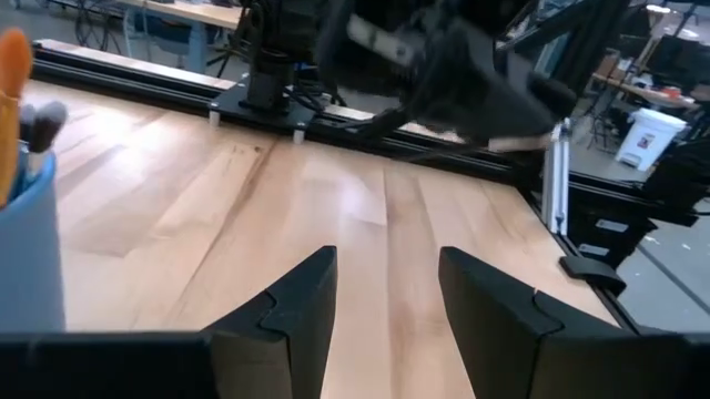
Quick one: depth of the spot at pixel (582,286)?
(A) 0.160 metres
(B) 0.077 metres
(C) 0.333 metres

C

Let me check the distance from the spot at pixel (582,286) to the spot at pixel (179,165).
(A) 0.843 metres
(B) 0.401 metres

B

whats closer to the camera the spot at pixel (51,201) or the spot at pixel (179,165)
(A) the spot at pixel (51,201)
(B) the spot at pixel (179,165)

A

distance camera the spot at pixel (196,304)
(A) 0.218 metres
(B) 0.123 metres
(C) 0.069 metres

A

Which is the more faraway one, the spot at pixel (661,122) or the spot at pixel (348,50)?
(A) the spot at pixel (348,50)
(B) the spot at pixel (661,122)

B

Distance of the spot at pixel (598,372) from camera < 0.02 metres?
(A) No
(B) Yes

A

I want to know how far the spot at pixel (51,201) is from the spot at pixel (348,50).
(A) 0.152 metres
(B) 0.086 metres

A

